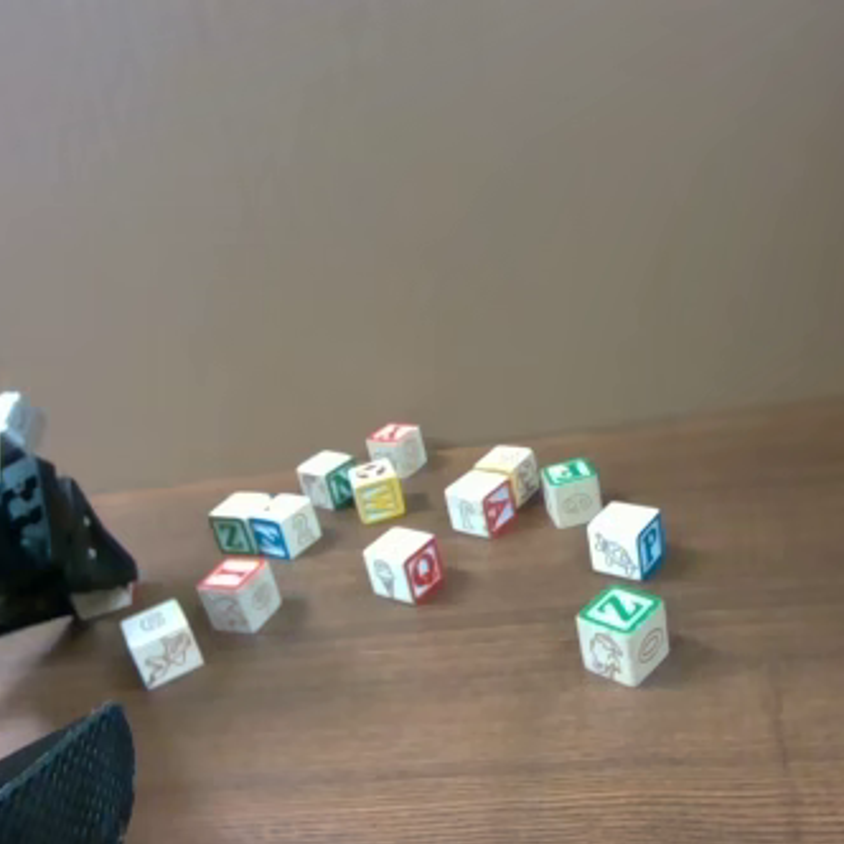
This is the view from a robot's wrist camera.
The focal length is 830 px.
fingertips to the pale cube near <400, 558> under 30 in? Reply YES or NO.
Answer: YES.
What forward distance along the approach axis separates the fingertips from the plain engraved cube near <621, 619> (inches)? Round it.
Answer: 9
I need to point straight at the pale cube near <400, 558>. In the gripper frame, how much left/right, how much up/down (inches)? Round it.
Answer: left 3 and down 7
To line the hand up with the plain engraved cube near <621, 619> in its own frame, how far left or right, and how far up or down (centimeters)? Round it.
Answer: right 4 and down 15
